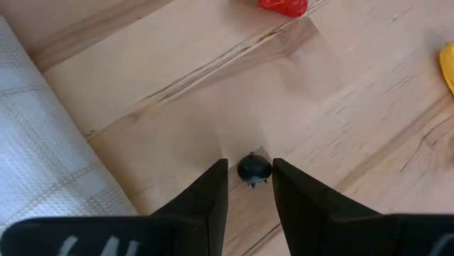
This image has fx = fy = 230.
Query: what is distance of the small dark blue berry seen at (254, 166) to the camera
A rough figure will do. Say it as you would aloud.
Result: one hundred six millimetres
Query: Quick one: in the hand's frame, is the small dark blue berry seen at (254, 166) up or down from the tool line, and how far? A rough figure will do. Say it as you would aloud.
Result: up by two millimetres
